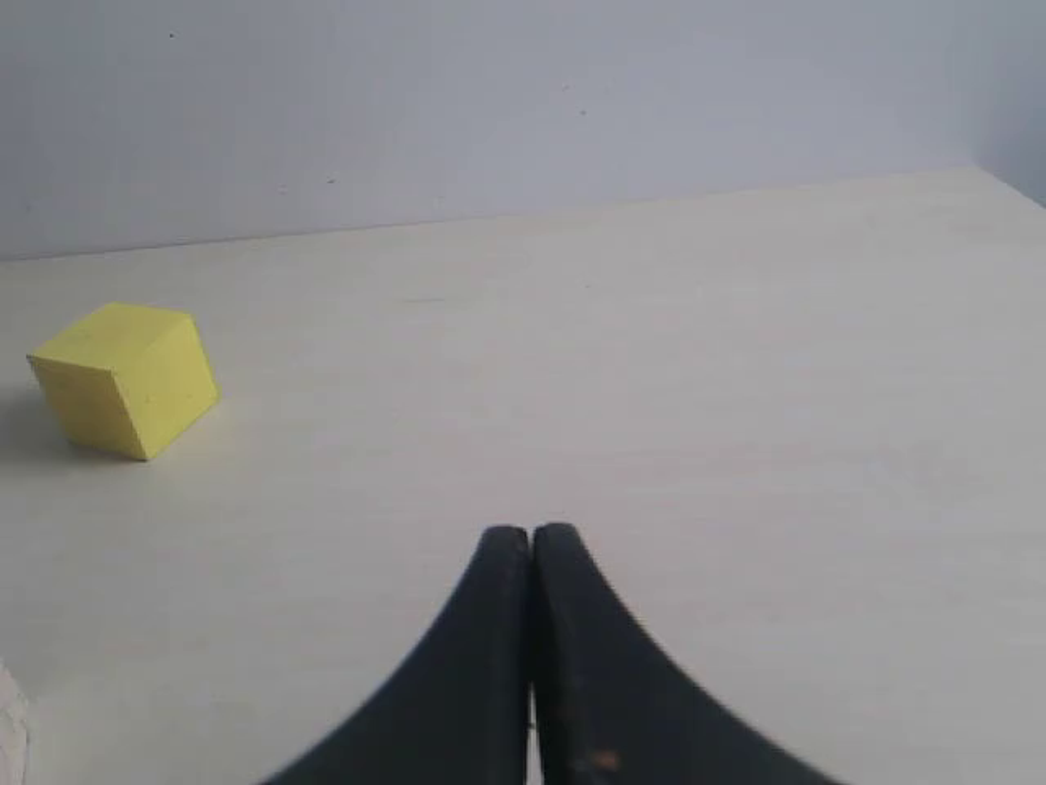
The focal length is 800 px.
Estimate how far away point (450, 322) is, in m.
0.548
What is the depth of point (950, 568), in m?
0.346
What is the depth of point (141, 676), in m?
0.328
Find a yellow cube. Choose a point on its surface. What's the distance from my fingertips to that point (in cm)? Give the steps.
Where the fingertips would meet: at (531, 586), depth ≈ 12.0 cm
Yellow cube: at (125, 376), depth ≈ 41.6 cm
Ahead = object depth - fingertip depth = 41.6 - 12.0 = 29.6 cm
Right of the fingertips ≈ -20.4 cm
Down from the fingertips ≈ -2.5 cm
Total distance = √(ahead² + right² + down²) = √(29.6² + (-20.4)² + (-2.5)²) = 36.0 cm
